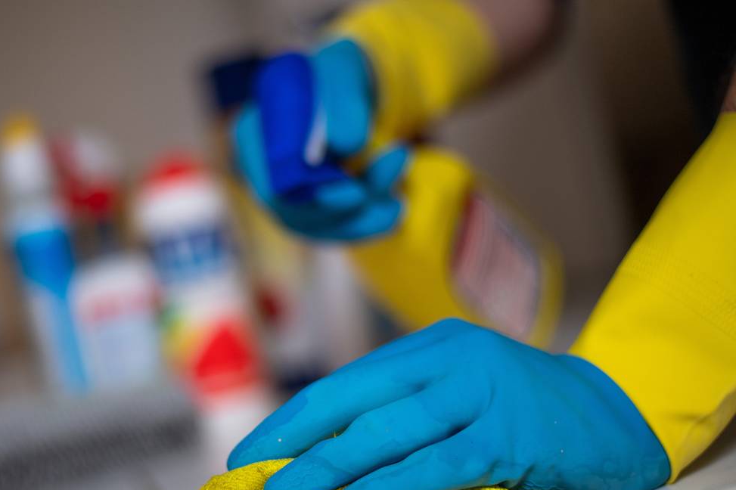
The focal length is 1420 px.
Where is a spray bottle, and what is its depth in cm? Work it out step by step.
Location: (431, 231)
Edge pixels: (256, 97), (554, 328)
Size in pixels = sqrt((554 - 256)**2 + (328 - 97)**2) = 377 px
Actual size ~ 23.6 cm
Distance from the camera = focal length * actual size / size in pixels = 1420 * 23.6 / 377 = 88.9 cm
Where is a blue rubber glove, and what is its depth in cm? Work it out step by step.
Location: (458, 428)
Edge pixels: (228, 457), (646, 425)
Size in pixels = sqrt((646 - 228)**2 + (457 - 425)**2) = 419 px
Actual size ~ 18.3 cm
Distance from the camera = focal length * actual size / size in pixels = 1420 * 18.3 / 419 = 62.0 cm
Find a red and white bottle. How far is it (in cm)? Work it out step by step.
Location: (204, 296)
Edge pixels: (169, 157), (240, 437)
Size in pixels = sqrt((240 - 169)**2 + (437 - 157)**2) = 289 px
Actual size ~ 23.9 cm
Distance from the camera = focal length * actual size / size in pixels = 1420 * 23.9 / 289 = 117.4 cm
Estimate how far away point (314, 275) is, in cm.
116.6
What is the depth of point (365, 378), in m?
0.623
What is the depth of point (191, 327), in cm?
117.0
